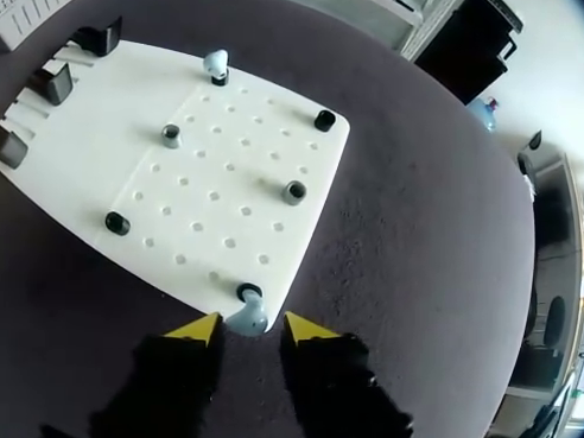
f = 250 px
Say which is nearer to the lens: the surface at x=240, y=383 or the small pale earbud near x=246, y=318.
Pretty sure it's the small pale earbud near x=246, y=318.

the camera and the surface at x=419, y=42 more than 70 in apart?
no

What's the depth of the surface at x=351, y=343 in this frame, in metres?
I'd estimate 0.080 m.

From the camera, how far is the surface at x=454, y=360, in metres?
The depth is 0.166 m.

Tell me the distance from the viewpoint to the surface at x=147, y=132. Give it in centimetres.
Around 13.5 cm.

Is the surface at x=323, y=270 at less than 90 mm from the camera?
no

